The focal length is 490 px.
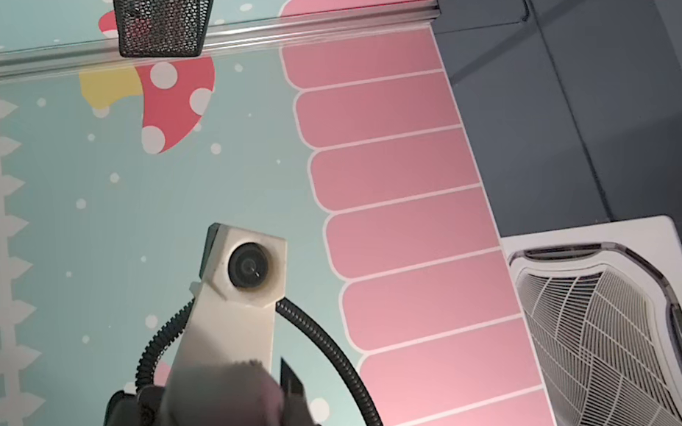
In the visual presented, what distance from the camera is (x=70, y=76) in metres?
0.726

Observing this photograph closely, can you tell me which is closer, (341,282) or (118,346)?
(118,346)

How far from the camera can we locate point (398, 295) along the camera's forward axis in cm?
88.3

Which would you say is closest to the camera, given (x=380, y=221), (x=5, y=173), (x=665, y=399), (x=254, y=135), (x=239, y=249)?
(x=239, y=249)

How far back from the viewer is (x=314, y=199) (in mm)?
856

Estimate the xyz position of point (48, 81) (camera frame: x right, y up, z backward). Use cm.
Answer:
(-48.0, 20.2, -71.0)

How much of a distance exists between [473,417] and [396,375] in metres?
0.132

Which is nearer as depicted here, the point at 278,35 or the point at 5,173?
the point at 5,173

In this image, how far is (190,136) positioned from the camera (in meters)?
0.792

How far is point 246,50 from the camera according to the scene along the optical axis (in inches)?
33.58

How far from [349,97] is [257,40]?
19.2cm

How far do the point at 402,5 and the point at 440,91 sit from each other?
0.550 ft

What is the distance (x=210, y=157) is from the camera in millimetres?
799

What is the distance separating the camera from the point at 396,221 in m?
0.904

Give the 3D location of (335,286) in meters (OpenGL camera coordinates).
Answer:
(-0.017, -0.108, -0.847)

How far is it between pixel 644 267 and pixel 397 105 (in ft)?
5.399

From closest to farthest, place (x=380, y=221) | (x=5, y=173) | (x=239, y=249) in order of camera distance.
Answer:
1. (x=239, y=249)
2. (x=5, y=173)
3. (x=380, y=221)

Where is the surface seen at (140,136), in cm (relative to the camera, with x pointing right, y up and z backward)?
(-32.8, 11.7, -75.9)

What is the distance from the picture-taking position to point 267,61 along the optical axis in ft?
2.836

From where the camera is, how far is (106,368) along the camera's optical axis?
2.276ft

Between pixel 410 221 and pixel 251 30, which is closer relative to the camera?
pixel 251 30

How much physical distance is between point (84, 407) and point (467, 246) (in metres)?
0.664

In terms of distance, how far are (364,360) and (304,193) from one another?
0.260 meters
